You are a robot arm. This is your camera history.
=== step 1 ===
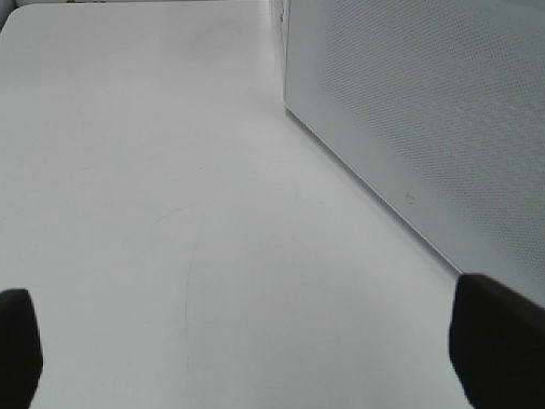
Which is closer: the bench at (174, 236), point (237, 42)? bench at (174, 236)
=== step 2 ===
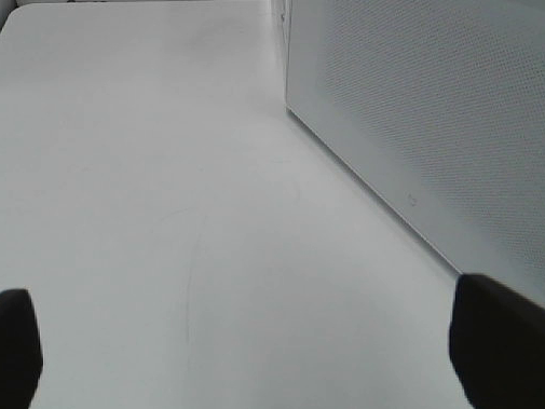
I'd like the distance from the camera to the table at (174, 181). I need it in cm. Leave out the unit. 48.5
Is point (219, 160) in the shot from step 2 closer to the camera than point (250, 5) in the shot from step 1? Yes
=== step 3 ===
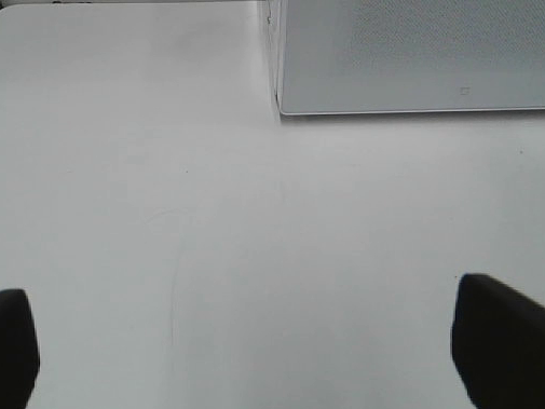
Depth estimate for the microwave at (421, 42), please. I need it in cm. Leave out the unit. 48.8
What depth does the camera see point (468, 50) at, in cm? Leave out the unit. 50.0
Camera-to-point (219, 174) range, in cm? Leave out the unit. 50.1
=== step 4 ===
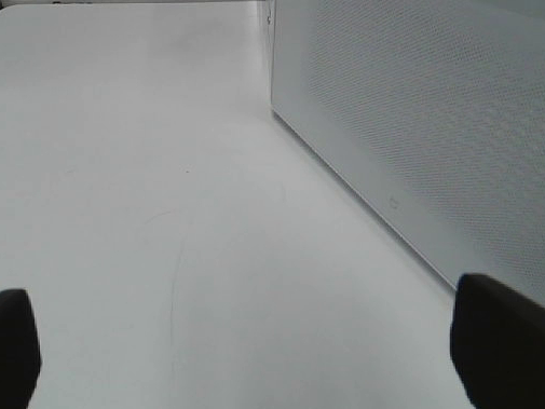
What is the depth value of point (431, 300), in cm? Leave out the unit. 42.1
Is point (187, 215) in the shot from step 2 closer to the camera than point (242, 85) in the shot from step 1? Yes
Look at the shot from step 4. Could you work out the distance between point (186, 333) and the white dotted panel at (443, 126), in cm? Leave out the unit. 23.2
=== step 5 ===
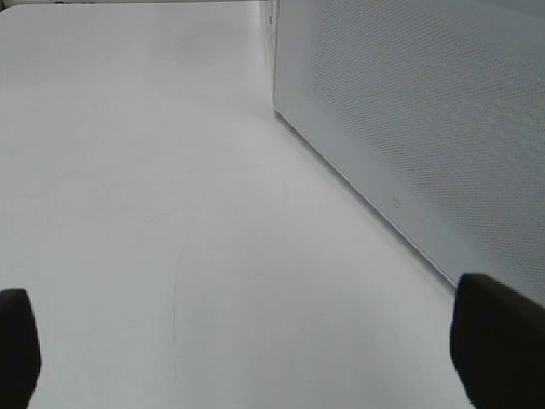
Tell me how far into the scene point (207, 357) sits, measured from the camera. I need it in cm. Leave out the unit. 38.3
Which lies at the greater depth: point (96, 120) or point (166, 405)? point (96, 120)
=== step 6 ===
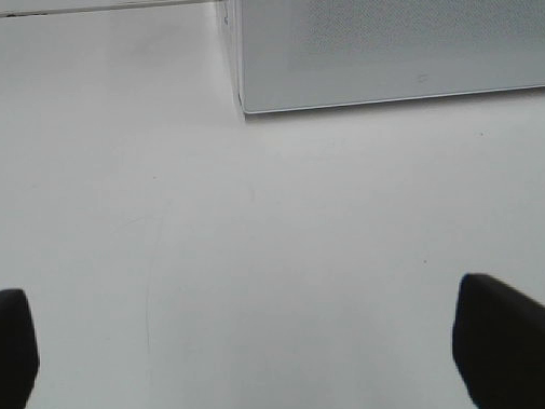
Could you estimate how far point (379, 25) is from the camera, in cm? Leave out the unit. 48.7
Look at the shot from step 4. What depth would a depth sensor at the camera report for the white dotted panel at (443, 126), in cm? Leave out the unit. 35.7
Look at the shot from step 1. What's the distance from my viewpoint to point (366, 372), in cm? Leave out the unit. 37.4
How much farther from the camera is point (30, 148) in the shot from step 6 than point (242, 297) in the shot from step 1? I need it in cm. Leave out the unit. 11.2
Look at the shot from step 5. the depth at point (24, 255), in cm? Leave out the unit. 43.5
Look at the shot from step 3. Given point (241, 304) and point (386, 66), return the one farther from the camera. point (386, 66)
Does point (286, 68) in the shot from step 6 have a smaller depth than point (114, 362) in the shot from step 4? No
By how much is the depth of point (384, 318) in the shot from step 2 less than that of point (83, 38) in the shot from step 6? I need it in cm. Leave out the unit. 25.0
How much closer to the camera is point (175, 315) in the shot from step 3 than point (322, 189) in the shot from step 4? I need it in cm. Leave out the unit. 9.0
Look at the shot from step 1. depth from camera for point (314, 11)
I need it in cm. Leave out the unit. 42.8
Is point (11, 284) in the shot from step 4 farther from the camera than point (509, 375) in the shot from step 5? Yes
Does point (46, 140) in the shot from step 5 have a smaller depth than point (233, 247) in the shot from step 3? No
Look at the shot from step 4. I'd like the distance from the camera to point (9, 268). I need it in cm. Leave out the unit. 42.6
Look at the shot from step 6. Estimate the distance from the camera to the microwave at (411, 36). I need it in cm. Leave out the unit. 50.2
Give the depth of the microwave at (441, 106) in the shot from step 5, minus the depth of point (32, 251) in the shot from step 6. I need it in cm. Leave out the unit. -8.8
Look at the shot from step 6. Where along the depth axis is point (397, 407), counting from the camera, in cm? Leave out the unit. 36.4
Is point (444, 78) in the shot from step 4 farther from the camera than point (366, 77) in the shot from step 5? No
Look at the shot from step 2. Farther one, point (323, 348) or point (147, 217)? point (147, 217)
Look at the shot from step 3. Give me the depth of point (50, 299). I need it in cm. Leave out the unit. 40.9
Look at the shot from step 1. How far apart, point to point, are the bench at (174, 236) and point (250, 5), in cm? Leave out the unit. 37.5
